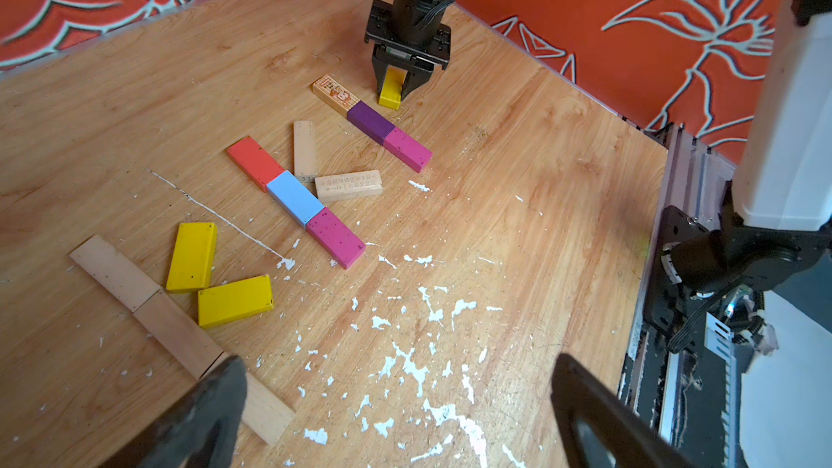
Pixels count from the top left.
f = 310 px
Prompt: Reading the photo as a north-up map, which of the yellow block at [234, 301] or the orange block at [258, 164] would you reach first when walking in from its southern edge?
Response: the yellow block

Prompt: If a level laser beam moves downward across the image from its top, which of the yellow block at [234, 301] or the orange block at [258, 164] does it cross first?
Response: the orange block

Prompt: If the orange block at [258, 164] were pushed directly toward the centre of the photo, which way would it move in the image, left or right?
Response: right

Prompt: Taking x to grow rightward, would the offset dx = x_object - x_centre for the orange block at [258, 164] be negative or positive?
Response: negative

